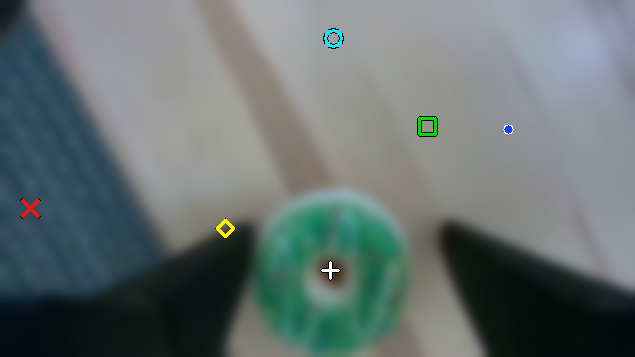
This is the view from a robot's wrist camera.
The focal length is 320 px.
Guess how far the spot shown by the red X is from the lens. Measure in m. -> 0.106 m
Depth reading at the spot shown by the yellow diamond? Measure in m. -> 0.099 m
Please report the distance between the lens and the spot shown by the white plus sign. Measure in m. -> 0.095 m
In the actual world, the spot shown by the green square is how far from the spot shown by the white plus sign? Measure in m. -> 0.056 m
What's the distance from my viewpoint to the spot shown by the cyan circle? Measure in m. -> 0.106 m
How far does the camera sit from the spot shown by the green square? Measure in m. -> 0.107 m
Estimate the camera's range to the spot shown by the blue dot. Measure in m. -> 0.107 m
